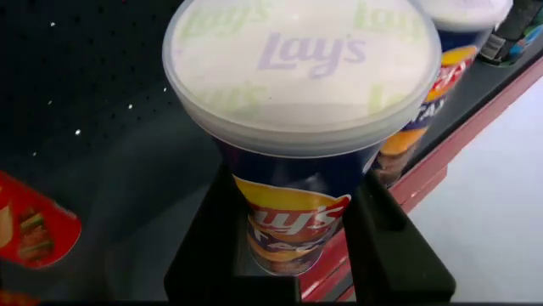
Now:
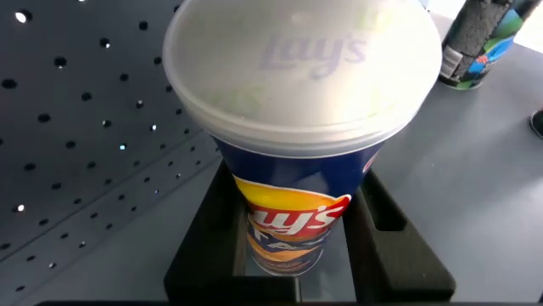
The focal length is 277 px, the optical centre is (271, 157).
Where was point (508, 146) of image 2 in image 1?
hidden
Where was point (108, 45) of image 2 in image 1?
out of view
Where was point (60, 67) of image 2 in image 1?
out of view
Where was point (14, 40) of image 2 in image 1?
out of view
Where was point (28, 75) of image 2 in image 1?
out of view
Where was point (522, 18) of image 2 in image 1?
out of view
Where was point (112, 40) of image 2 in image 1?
out of view
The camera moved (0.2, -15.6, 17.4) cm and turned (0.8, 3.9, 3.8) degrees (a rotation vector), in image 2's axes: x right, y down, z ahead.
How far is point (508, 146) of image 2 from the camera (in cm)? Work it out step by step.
Same point in image 1: hidden, so can't triangulate
Depth by eye ≈ 29.3 cm
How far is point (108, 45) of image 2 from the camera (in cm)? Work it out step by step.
Same point in image 1: out of view, so can't triangulate
Depth by eye ≈ 18.1 cm
